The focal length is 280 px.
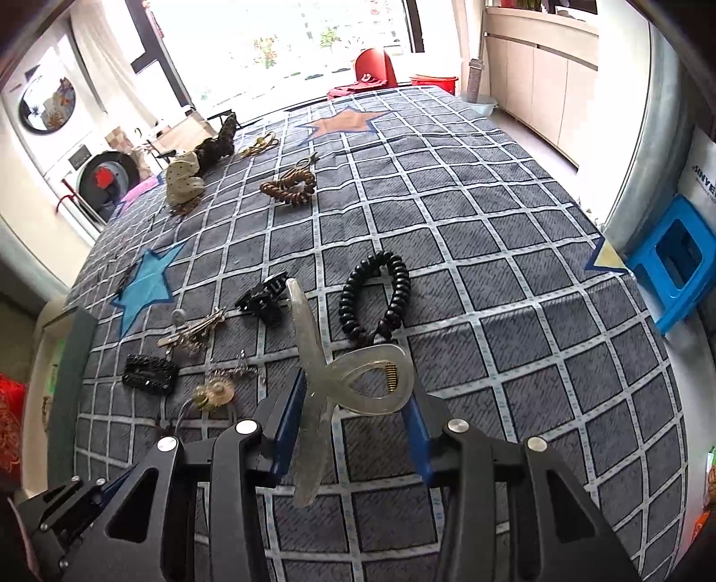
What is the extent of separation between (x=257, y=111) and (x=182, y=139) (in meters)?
0.722

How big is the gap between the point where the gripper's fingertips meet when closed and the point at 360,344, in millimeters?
30

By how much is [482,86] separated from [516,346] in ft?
6.977

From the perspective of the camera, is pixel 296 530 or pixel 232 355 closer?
pixel 296 530

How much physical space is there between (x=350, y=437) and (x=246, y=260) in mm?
161

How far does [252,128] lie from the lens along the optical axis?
438 millimetres

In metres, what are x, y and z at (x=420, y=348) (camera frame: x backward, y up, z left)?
(-0.146, -0.023, -0.039)

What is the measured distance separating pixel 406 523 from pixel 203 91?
2449mm

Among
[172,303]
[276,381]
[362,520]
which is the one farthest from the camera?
[172,303]

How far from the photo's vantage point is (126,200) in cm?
46.1

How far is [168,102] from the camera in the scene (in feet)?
4.227

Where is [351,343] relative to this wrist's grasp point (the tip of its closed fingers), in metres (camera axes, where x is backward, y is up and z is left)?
(-0.028, 0.015, 0.001)

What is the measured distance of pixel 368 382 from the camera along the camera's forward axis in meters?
0.140

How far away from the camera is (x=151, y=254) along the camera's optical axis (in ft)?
0.879

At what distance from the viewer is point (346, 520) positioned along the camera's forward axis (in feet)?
0.345

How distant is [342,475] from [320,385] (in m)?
0.054

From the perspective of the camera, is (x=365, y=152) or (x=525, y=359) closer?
(x=525, y=359)

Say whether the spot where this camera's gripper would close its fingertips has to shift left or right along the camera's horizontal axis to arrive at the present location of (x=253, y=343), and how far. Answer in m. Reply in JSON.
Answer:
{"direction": "left", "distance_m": 0.064}

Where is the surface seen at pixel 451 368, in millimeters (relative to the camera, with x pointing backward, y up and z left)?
(-137, -33, -54)

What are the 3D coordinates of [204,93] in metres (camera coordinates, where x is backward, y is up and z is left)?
(-1.405, 1.622, 1.112)

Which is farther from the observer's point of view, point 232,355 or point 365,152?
point 365,152

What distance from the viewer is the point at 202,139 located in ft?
4.381

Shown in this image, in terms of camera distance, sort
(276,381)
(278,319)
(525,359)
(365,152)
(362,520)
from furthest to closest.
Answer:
1. (365,152)
2. (278,319)
3. (276,381)
4. (525,359)
5. (362,520)

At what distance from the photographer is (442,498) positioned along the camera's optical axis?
0.336ft

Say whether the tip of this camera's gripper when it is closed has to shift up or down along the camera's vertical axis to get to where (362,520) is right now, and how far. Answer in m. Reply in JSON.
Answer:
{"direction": "down", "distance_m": 0.067}

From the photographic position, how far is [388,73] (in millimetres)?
1177

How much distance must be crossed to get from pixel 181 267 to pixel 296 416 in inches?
8.67
